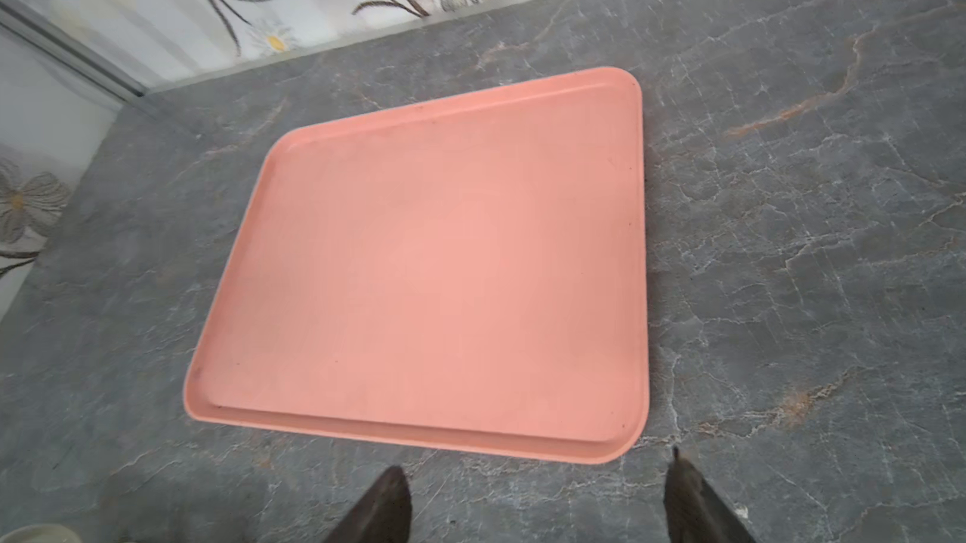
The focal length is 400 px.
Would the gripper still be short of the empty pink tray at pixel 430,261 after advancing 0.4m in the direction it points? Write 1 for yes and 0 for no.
0
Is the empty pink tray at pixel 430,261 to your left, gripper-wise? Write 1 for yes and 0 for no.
1
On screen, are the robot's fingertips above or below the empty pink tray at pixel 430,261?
below
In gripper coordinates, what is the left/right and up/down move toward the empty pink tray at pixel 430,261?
0.078m to the left, 0.058m down
